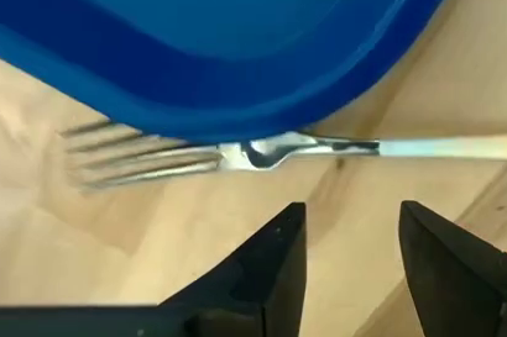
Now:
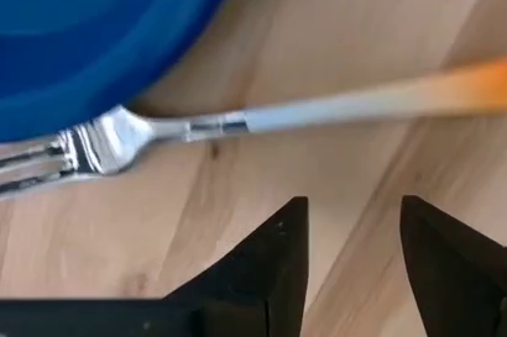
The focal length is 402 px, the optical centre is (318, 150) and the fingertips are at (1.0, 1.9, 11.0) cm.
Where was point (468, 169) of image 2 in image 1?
out of view
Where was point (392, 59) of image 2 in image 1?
[497, 116]
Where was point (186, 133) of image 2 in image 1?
[322, 148]
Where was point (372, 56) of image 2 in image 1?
[481, 111]
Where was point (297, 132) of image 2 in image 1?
[415, 160]
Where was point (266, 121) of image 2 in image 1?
[394, 148]
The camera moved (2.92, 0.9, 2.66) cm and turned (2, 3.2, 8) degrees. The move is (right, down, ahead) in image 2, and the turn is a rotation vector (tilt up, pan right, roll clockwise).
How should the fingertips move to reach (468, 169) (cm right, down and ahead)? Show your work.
Match in image 1: out of view, so can't triangulate
Depth by eye ~ 11.2 cm
Right of the camera = (x - centre x) * depth / focal length = (468 - 318) * 11.2 / 402 = 4.2 cm
Down from the camera = (y - centre y) * depth / focal length = (169 - 150) * 11.2 / 402 = 0.5 cm
Offset = (right, down, depth) - fingertips = (4.2, 0.5, 11.2) - (1.0, 1.9, 11.0) = (3.2, -1.4, 0.2) cm
Would closing now pinch that exact spot? maybe
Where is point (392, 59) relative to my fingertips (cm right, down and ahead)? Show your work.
Match in image 1: (497, 116)
Lens distortion: small
Without the rotation = (497, 116) rotated by (-2, -3.2, -8) degrees = (465, 108)
Parallax in x = 465 - 392 = 73 px
Pixels from centre = 465 - 318 = 147 px
Depth = (focal length * move right - pixels from centre * move ahead) / parallax = (402 * 2.92 - 147 * 2.66) / 73 = (1173.84 - 391.02) / 73 = 782.82 / 73 = 10.7 cm
Right of the camera = (x - centre x) * depth / focal length = (392 - 318) * 10.7 / 402 = 2.0 cm
Down from the camera = (y - centre y) * depth / focal length = (59 - 150) * 10.7 / 402 = -2.4 cm
Offset = (right, down, depth) - fingertips = (2.0, -2.4, 10.7) - (1.0, 1.9, 11.0) = (1.0, -4.3, -0.3) cm
Would closing now pinch that exact spot? no
